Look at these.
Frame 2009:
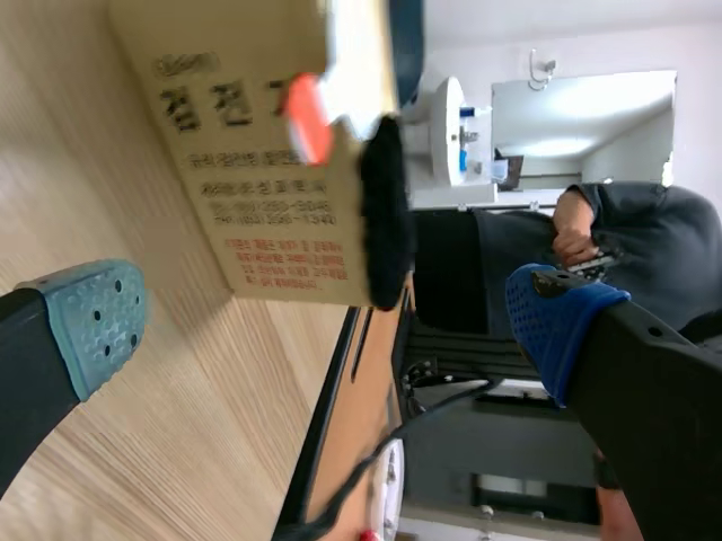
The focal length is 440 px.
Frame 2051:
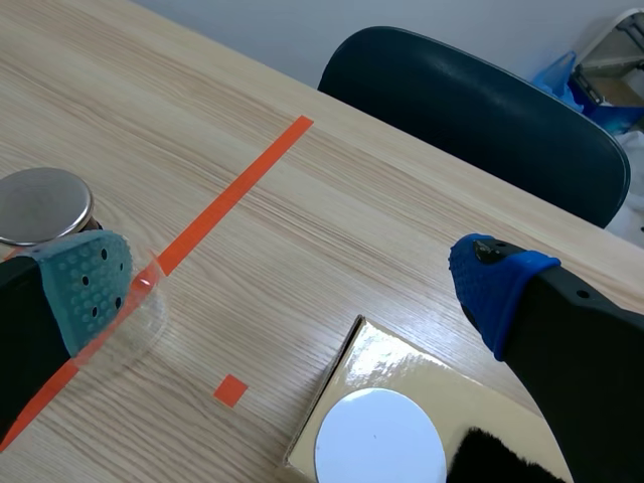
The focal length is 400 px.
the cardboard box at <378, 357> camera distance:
23.6 cm
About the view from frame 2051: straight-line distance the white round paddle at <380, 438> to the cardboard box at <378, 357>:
4.4 cm
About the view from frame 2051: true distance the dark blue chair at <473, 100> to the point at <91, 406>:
53.9 cm
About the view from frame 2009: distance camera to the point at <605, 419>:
8.4 cm
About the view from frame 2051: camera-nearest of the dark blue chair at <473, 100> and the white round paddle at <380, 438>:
The white round paddle
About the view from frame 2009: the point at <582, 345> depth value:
9.1 cm
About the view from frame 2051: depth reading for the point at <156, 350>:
31.5 cm
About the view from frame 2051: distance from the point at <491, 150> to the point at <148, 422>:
49.6 cm
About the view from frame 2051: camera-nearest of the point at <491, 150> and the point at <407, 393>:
The point at <407, 393>
